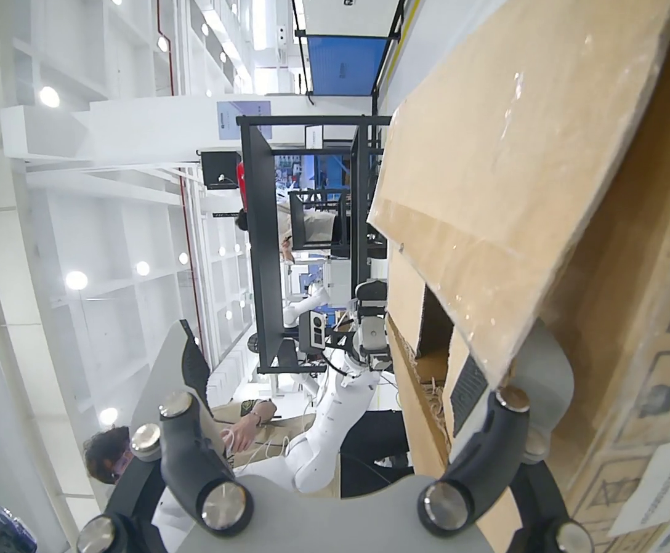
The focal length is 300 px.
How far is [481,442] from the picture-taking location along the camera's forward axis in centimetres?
6.3

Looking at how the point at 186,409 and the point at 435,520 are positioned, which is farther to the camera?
the point at 186,409

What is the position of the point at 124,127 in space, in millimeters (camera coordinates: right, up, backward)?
(-2774, 1932, -3996)

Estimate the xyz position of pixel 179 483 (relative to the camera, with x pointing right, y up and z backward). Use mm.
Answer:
(-34, -46, -64)

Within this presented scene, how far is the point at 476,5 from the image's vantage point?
1514 mm

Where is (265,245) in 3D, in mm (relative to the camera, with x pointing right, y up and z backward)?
(-245, 92, -1039)

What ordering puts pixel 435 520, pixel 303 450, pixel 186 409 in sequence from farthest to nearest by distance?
pixel 303 450, pixel 186 409, pixel 435 520

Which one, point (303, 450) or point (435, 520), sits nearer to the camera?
point (435, 520)

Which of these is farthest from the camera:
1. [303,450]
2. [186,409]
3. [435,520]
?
[303,450]

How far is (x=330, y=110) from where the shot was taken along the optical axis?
12.855ft

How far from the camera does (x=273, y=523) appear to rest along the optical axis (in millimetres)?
59

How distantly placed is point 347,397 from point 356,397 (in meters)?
0.020

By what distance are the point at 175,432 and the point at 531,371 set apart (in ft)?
0.293

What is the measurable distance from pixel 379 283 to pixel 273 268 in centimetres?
74.7

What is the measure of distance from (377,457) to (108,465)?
783 millimetres

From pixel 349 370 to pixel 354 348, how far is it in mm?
76

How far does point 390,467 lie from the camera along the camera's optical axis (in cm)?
93.2

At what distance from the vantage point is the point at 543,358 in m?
0.074

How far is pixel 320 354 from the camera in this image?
48.8 centimetres

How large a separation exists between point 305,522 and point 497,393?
5.2 cm

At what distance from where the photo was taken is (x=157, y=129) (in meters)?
4.008

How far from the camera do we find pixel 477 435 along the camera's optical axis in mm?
66
